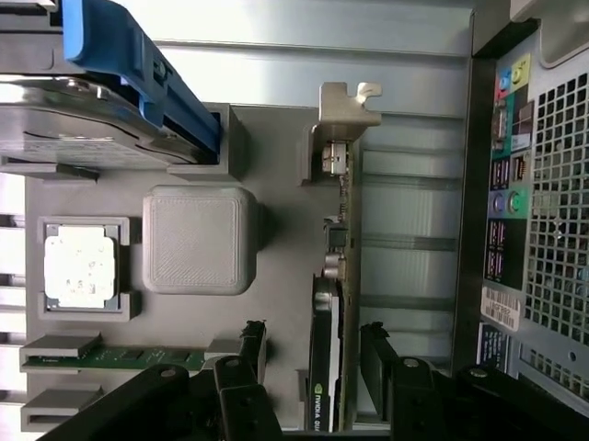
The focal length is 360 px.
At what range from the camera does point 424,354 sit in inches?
9.40

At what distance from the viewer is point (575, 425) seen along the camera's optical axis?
7.4cm

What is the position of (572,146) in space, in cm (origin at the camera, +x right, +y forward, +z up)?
(12.1, 15.5, 3.4)

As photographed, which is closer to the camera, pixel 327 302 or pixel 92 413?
pixel 92 413

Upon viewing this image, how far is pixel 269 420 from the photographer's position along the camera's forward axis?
7.6 centimetres

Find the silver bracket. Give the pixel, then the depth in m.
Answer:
(342, 114), 0.113 m

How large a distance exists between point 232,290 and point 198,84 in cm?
18.7

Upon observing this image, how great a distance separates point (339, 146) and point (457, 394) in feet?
0.329

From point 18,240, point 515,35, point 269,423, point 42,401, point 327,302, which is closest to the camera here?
point 269,423

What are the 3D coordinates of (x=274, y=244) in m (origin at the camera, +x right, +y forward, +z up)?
(-0.012, 0.233, -0.013)

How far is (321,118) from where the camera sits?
4.47 inches

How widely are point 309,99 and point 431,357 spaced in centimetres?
18.8

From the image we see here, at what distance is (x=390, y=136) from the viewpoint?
0.777ft

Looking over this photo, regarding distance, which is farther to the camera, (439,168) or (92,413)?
(439,168)

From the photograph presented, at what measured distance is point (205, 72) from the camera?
0.237 meters

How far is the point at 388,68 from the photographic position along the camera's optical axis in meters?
0.234

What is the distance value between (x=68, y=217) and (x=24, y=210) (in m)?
0.047

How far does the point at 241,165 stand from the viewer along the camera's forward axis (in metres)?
0.224
